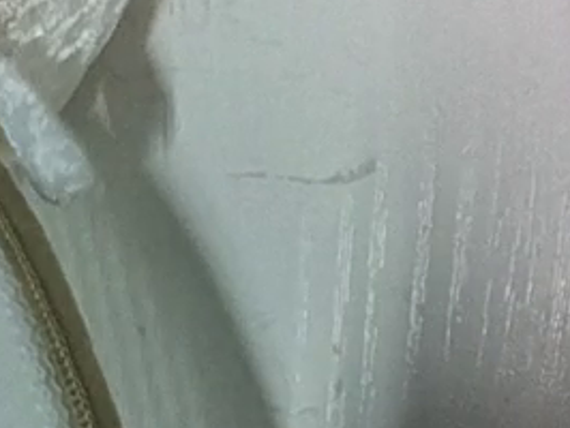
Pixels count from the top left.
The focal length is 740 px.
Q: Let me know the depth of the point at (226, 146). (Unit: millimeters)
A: The camera is 86 millimeters from the point at (226, 146).
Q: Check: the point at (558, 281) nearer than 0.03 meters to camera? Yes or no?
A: No
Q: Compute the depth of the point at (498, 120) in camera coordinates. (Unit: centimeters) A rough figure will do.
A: Around 7 centimeters.
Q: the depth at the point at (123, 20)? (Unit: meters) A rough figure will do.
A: 0.09 meters from the camera.
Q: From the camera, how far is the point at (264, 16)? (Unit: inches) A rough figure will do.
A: Approximately 3 inches.
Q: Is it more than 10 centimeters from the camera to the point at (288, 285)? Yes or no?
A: No
